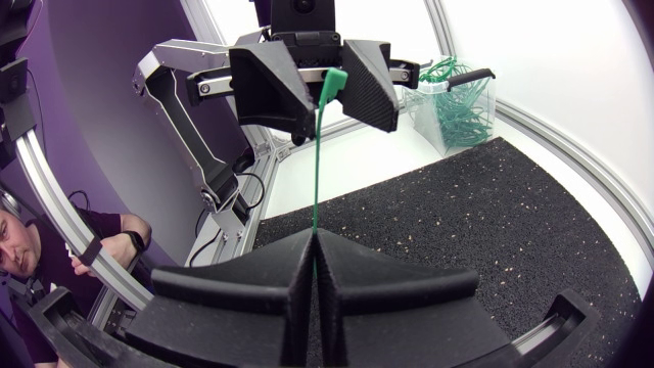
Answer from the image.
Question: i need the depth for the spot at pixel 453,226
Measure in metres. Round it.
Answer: About 0.30 m from the camera.

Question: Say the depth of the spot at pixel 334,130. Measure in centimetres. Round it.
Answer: 78 cm or so.

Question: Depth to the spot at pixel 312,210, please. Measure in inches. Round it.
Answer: Somewhere near 19 in.

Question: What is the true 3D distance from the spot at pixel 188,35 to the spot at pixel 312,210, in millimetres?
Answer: Somewhere around 2691 mm.

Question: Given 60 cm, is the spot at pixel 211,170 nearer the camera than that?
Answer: Yes.

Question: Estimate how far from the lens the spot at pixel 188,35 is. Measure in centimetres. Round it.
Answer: Depth: 202 cm.

